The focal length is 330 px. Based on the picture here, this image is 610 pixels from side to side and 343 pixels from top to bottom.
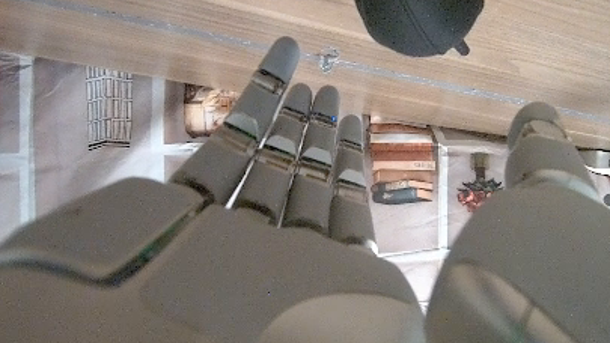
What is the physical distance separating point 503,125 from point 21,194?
777 mm

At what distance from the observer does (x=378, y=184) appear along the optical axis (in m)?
0.615

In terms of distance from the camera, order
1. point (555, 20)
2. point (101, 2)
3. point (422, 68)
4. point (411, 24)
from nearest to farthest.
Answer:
point (411, 24), point (555, 20), point (101, 2), point (422, 68)

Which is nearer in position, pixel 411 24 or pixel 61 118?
pixel 411 24

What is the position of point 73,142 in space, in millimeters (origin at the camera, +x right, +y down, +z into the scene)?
(-352, -45, 568)

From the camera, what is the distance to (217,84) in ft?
1.786

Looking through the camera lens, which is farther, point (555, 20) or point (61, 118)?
point (61, 118)

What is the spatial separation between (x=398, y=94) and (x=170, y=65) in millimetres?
302

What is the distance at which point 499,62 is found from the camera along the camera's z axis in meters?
0.270

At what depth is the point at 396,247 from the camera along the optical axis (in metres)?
0.624

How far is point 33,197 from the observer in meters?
0.566

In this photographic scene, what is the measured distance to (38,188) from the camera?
566 millimetres

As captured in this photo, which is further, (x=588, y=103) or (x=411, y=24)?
(x=588, y=103)

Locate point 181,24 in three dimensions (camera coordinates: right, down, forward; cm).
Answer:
(-10.7, -12.1, 30.6)

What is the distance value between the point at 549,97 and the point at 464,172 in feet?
0.982

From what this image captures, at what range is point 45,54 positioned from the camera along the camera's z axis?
51.5 centimetres

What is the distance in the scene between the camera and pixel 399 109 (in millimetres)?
529

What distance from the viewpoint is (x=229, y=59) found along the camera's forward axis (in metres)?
0.394

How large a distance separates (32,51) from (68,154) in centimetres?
14.2

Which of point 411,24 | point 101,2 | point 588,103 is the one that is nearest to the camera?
point 411,24

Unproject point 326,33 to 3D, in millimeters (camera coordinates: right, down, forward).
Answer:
(19, -106, 272)

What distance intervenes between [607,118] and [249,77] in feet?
1.616

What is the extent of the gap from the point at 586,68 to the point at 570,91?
0.076m
